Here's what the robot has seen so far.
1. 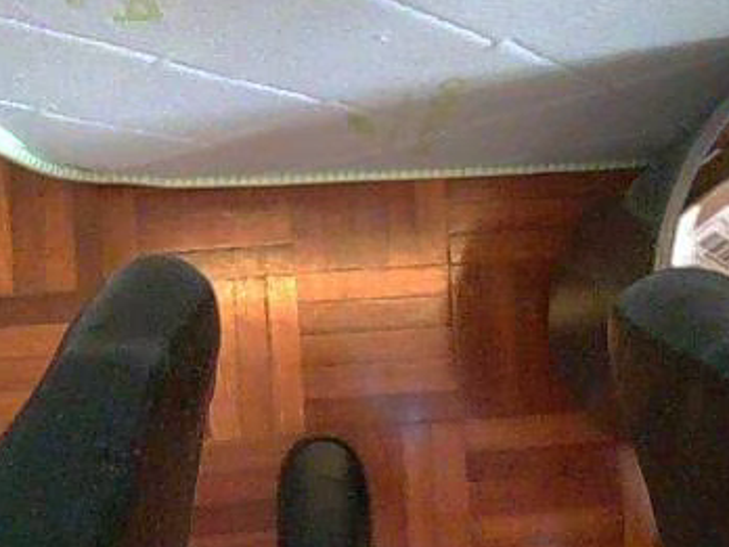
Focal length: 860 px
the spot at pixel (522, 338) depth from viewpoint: 67.1 centimetres
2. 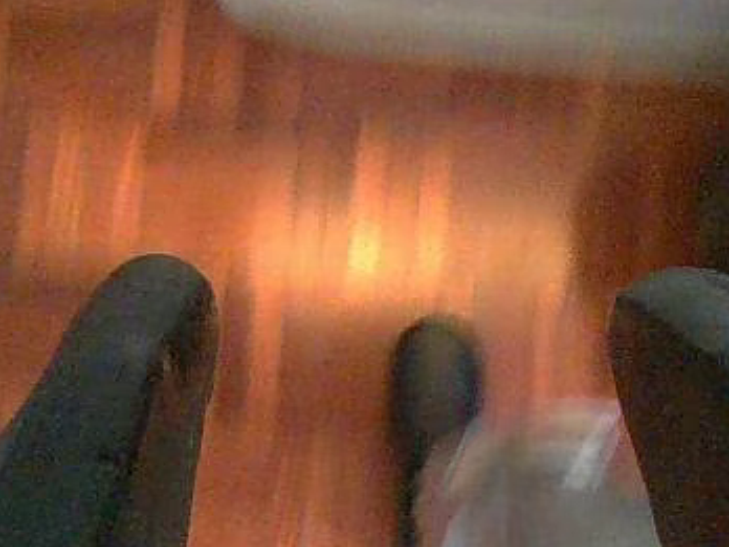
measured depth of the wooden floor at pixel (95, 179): 66.7 centimetres
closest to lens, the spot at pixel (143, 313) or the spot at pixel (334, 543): the spot at pixel (143, 313)
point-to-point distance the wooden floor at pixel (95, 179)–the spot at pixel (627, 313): 62.1 centimetres
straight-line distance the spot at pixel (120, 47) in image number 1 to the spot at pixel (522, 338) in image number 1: 41.5 centimetres
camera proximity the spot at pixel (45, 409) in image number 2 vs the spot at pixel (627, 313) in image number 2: the spot at pixel (45, 409) in image number 2
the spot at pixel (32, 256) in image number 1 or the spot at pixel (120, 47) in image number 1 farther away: the spot at pixel (32, 256) in image number 1
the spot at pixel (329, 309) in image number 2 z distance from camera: 66.1 centimetres
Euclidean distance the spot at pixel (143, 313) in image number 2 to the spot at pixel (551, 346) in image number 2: 60.4 centimetres
